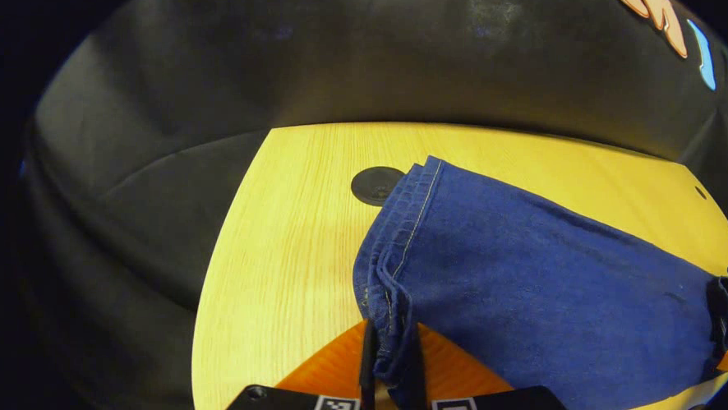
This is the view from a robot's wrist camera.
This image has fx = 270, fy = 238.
Could you estimate how far the surface at <244, 140> is from the camera?
A) 305 millimetres
B) 152 millimetres
Answer: A
From the camera, how far is the surface at <220, 377>?
A) 118 millimetres
B) 379 millimetres
C) 66 millimetres
D) 211 millimetres
Answer: A
From the camera, how far is the surface at <504, 294>?
A) 145 millimetres
B) 280 millimetres
C) 75 millimetres
Answer: A
How far do you reckon the surface at <244, 140> is from the surface at <406, 29>?
A) 128 millimetres
B) 68 millimetres
C) 238 millimetres
Answer: C
